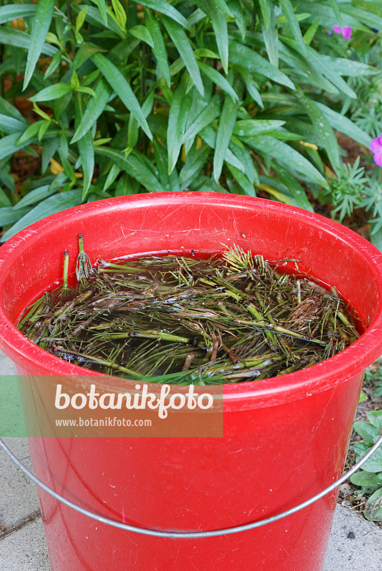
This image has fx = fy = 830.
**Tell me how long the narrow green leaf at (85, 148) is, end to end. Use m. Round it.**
0.09 m.

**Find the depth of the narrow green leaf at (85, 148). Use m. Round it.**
0.71 m.

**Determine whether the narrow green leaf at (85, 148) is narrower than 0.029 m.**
Yes.

